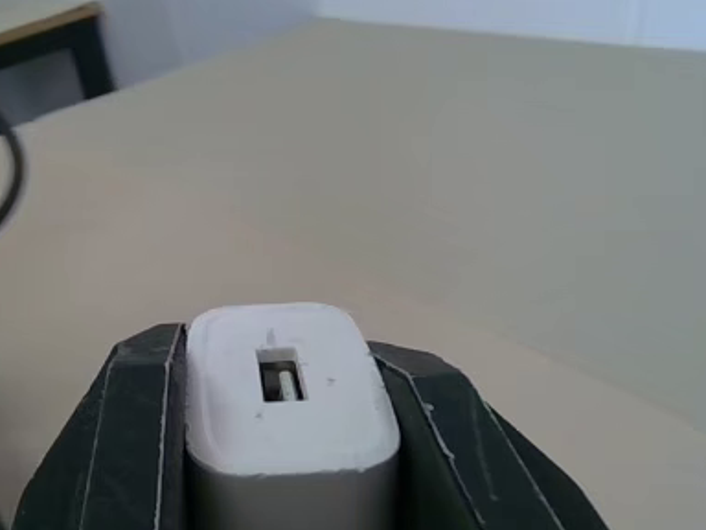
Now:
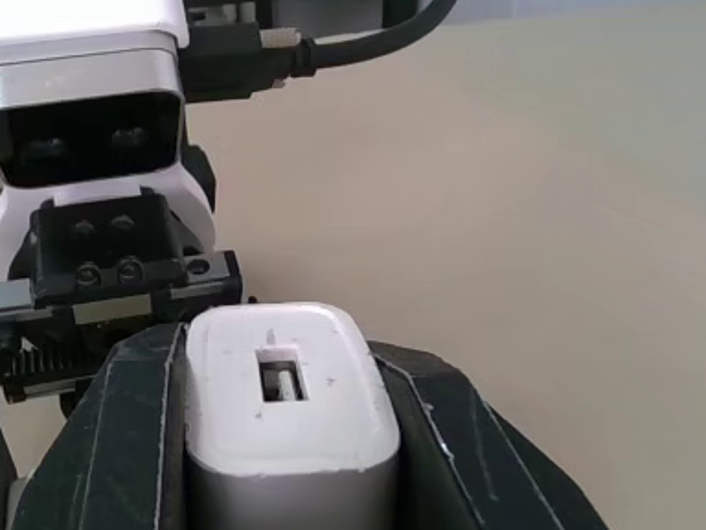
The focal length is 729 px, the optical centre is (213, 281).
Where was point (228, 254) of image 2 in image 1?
out of view
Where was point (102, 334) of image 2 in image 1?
out of view
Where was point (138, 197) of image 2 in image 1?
out of view
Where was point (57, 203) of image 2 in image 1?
out of view
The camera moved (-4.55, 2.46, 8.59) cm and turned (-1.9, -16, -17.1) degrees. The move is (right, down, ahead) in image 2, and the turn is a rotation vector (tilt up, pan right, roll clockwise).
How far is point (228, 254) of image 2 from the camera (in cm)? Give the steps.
Same point in image 1: out of view, so can't triangulate
Estimated depth: about 18.5 cm
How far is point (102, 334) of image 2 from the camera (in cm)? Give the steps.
Same point in image 1: out of view, so can't triangulate
Estimated depth: about 18.2 cm
